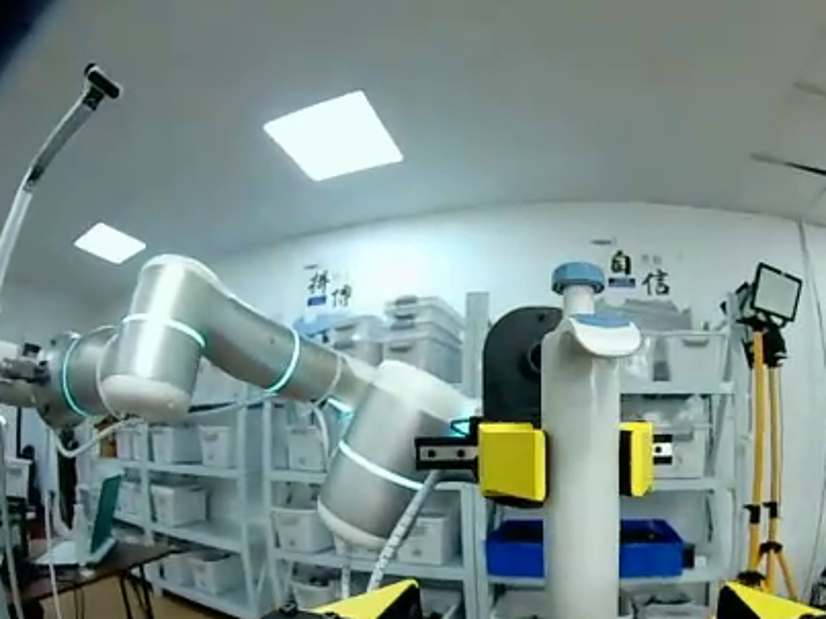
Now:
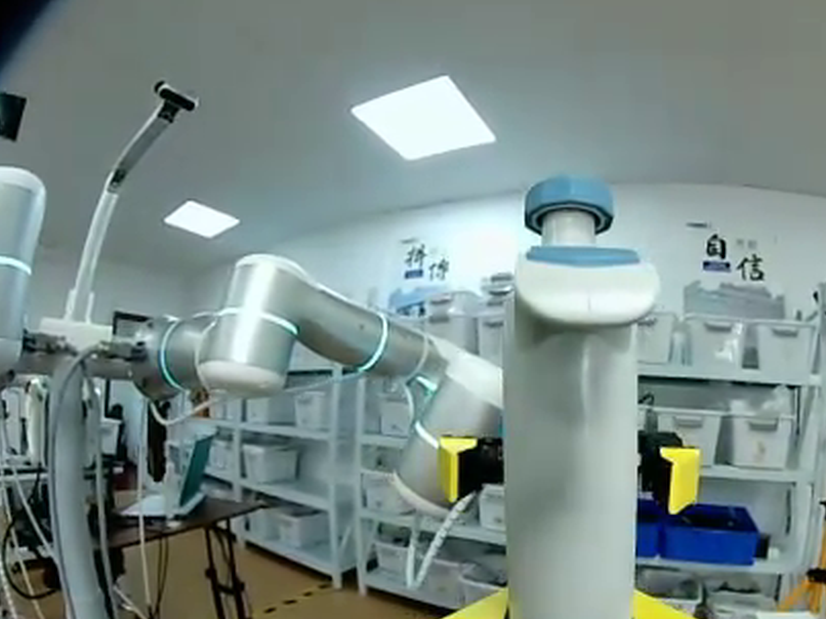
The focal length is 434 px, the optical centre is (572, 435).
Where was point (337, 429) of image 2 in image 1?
[244, 466]
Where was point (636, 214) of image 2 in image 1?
[540, 232]
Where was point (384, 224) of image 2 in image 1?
[287, 250]
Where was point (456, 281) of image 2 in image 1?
[359, 307]
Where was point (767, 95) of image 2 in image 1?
[679, 110]
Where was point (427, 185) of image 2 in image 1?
[332, 208]
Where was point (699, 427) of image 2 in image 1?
hidden
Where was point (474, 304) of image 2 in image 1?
[378, 329]
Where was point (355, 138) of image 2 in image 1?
[265, 157]
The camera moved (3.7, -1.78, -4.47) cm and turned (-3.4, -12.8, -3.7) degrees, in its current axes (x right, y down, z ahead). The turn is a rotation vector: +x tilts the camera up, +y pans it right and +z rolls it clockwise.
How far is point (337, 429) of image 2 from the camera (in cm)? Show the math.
Same point in image 1: (244, 466)
Lens distortion: too large to triangulate
Estimated depth: about 225.9 cm
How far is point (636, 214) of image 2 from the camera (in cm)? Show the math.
Same point in image 1: (540, 232)
Lens distortion: too large to triangulate
Estimated depth: about 237.5 cm
